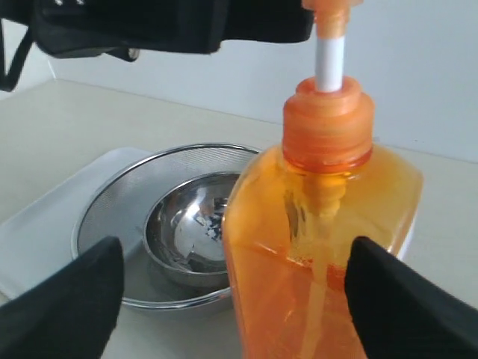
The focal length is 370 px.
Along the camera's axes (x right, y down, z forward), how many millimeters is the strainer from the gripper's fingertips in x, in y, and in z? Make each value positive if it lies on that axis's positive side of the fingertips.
(-132, 20, 288)
